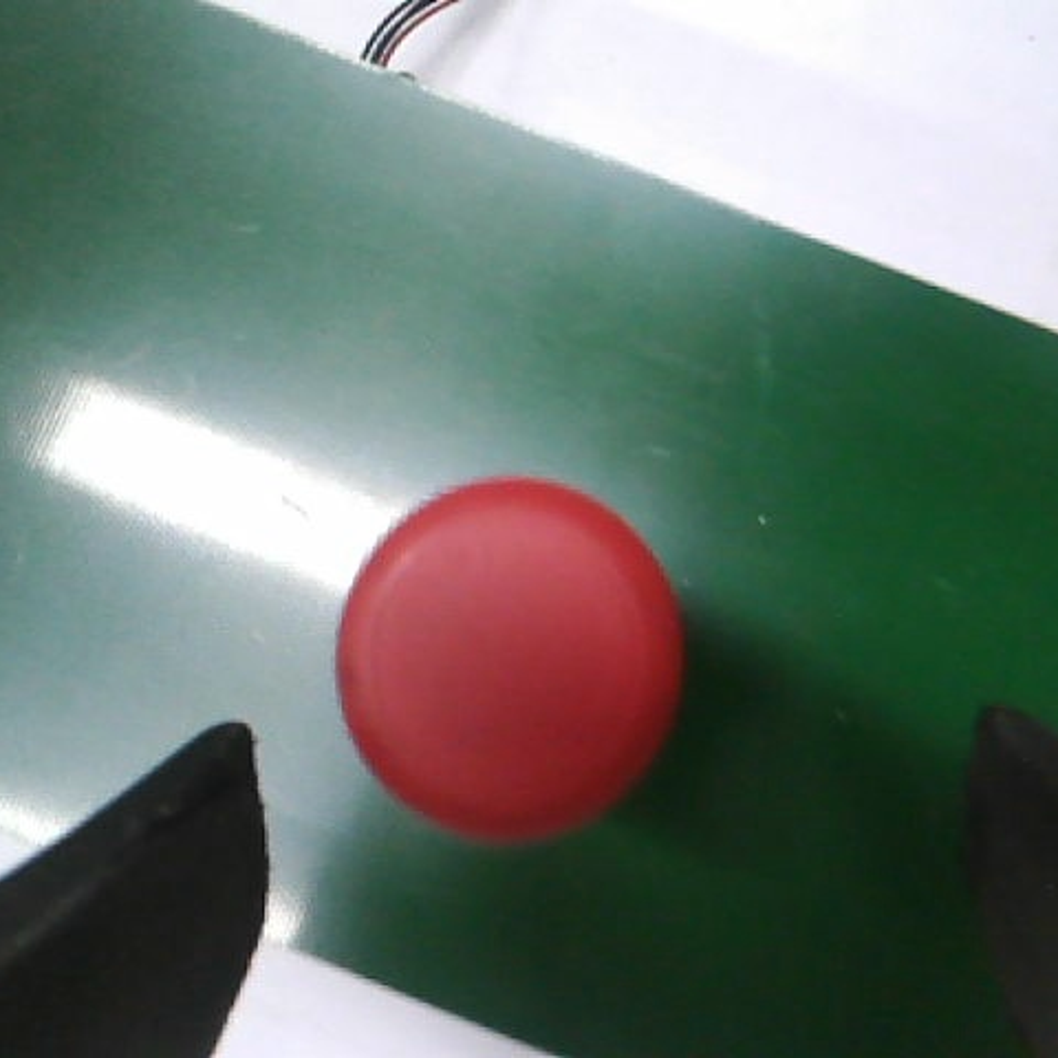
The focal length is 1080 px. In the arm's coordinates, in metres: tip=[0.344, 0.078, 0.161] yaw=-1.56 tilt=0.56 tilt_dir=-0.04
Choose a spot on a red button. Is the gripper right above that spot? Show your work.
Red button: pixel (512, 633)
Where the gripper would land: (636, 798)
Offset right in the picture ≈ -0.014 m
Offset up in the picture ≈ 0.018 m
Picture right, in the arm's axes = (cos(yaw), sin(yaw)) = (cos(-1.56), sin(-1.56)) = (0.011, -1.000)
Picture up, in the arm's axes = (-sin(yaw), cos(yaw)) = (1.000, 0.011)
Move = offset right · picture right + offset up · picture up = -0.014 · (0.011, -1.000) + 0.018 · (1.000, 0.011) = (0.018, 0.014) m
Goal = tip + move = (0.344, 0.078) + (0.018, 0.014) = (0.362, 0.092) m
Distance to move = √(0.018² + 0.014²) = 0.023 m
Lined up (within 0.02 m)? 0.023 ≥ 0.02, so no
